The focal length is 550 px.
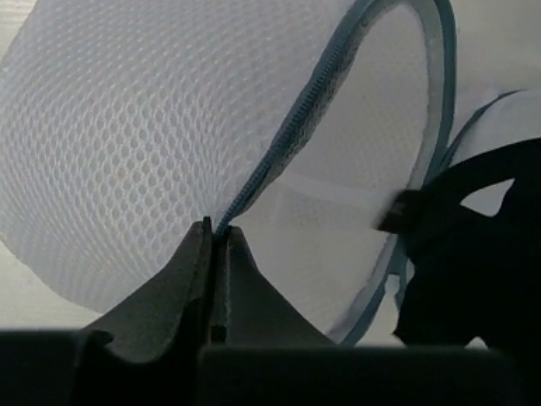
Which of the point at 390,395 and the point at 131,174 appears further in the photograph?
the point at 131,174

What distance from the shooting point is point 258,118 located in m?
0.14

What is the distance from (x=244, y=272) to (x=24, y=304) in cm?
27.2

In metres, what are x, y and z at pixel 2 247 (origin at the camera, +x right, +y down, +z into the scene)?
(-0.161, 0.027, 0.322)

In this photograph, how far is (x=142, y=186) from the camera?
14.9 centimetres

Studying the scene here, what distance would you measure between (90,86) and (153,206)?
3.9 cm

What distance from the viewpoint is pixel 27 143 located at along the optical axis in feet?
0.50

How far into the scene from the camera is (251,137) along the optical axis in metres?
0.14

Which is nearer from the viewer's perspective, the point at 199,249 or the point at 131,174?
the point at 199,249

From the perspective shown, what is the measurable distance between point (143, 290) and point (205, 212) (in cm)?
4.9

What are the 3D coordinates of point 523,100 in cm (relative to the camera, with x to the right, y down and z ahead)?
(14.2, -5.8, 31.1)

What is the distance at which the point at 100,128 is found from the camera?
14.9 cm

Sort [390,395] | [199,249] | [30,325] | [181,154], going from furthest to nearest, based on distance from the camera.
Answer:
[30,325] > [181,154] > [199,249] > [390,395]

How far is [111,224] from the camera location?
6.01 inches

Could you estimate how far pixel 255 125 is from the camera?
144mm

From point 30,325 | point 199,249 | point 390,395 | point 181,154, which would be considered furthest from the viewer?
point 30,325

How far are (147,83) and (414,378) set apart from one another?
0.13 metres

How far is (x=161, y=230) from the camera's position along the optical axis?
0.15 metres

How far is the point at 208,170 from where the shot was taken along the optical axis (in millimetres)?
144

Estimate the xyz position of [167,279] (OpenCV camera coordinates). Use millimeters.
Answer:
(-19, 14, 102)

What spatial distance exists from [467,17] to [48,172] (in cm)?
25.5

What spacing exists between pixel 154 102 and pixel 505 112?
0.23 metres
